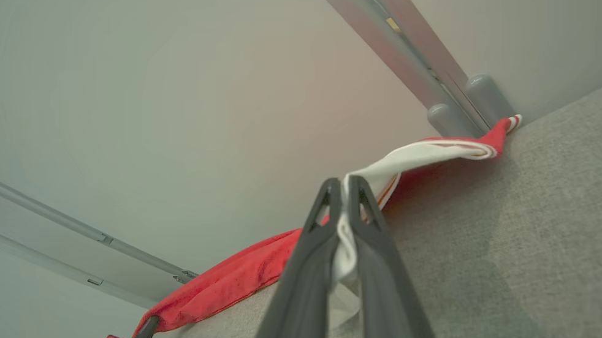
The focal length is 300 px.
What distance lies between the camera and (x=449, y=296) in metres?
0.143

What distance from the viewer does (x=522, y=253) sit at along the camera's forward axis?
0.419 ft

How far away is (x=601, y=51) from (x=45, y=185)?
1222mm

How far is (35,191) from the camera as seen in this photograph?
90.5cm

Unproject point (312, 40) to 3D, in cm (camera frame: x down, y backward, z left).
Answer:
(-18.3, -42.5, -1.7)

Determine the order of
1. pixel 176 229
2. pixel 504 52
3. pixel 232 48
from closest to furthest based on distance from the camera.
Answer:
pixel 504 52 → pixel 232 48 → pixel 176 229

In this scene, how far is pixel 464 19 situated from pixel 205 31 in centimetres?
36.1

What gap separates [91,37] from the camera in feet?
1.685

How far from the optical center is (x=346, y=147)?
1.802 feet

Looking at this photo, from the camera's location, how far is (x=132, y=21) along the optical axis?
475 millimetres

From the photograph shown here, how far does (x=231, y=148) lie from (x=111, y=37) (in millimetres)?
264

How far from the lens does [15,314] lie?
2.629 feet

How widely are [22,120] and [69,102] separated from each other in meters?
0.157

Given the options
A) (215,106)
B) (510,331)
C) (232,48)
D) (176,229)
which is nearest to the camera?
(510,331)

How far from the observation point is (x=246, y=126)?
56.9 cm

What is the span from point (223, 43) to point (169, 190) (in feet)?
1.436

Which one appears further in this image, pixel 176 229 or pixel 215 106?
pixel 176 229

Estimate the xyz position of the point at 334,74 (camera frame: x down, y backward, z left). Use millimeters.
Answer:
(-143, -454, -50)

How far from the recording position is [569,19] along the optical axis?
32.5cm

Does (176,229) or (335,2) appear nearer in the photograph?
(335,2)

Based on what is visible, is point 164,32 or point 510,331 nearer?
point 510,331

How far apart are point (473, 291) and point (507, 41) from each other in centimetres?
37.4

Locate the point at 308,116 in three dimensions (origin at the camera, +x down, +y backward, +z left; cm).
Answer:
(-9.0, -51.9, -1.3)
